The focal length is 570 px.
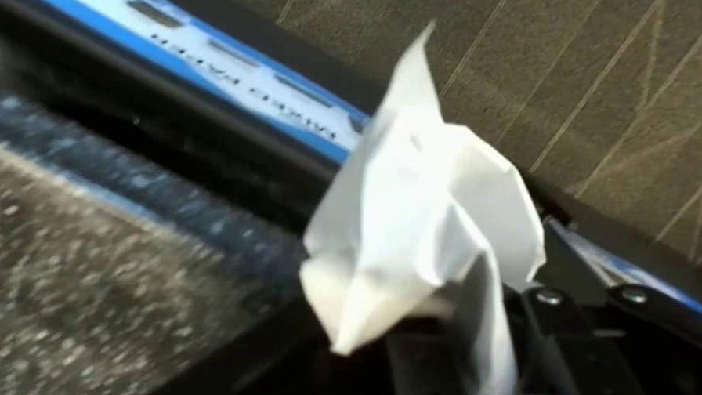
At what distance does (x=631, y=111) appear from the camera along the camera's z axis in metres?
1.077

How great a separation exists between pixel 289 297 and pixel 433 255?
67mm

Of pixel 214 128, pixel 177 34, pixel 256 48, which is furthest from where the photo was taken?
pixel 256 48

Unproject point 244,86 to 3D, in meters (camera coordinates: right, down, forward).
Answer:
(-0.077, -0.079, 0.405)

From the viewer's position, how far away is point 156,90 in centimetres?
32.1

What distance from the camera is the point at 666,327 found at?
0.387 feet

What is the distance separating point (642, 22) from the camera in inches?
40.26

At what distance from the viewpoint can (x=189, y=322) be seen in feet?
0.563

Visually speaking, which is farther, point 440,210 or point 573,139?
point 573,139

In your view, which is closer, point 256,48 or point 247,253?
point 247,253

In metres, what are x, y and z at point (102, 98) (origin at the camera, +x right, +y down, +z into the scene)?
(-0.145, -0.058, 0.326)

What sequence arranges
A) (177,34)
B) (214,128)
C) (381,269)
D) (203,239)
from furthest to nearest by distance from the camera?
(177,34), (214,128), (203,239), (381,269)

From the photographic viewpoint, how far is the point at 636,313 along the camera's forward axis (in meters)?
0.122

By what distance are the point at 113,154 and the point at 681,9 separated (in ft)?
3.616

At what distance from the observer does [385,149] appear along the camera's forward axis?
0.121 meters

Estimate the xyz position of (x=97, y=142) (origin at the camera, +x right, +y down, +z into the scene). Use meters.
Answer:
(-0.081, -0.018, 0.177)

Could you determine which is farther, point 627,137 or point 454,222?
point 627,137

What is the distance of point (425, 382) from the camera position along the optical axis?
9.2 centimetres

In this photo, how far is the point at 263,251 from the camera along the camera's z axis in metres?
0.178

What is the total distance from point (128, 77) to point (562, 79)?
2.926 feet

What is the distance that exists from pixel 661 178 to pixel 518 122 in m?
0.306

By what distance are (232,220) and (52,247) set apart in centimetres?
5.3
